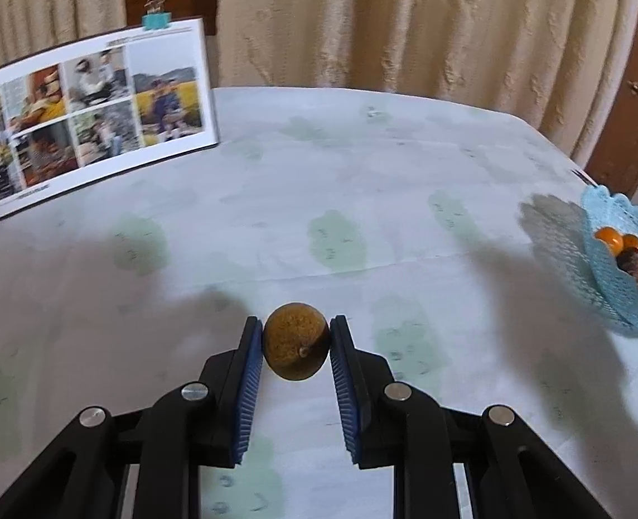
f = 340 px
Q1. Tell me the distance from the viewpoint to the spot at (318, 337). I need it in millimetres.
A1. Depth: 116 mm.

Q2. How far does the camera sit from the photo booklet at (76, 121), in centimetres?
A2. The photo booklet at (76, 121) sits about 24.2 cm away.

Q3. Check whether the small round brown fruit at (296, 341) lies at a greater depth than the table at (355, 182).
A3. No

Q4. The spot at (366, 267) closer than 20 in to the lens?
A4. Yes

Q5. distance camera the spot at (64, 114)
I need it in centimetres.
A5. Depth: 23.1 cm.

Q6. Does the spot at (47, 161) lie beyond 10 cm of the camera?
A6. Yes

